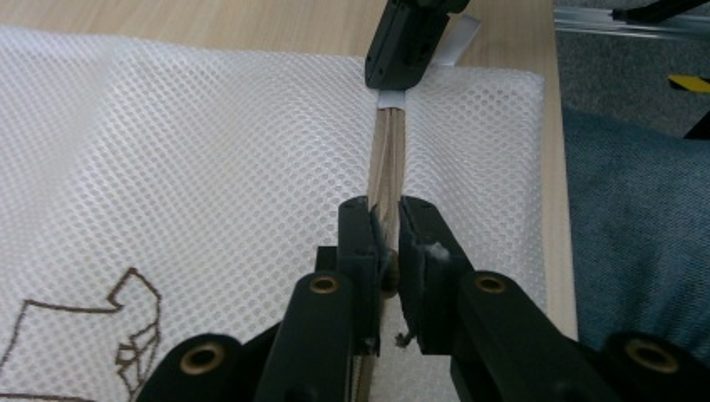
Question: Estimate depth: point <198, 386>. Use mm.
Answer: Its depth is about 52 millimetres.

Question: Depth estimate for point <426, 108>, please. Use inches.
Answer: That's 6.8 inches.

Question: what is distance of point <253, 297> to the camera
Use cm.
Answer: It's about 14.5 centimetres away.

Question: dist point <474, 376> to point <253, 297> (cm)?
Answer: Somewhere around 10.1 centimetres.

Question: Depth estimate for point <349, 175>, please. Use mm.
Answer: 162 millimetres.

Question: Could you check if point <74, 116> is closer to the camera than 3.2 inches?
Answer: no

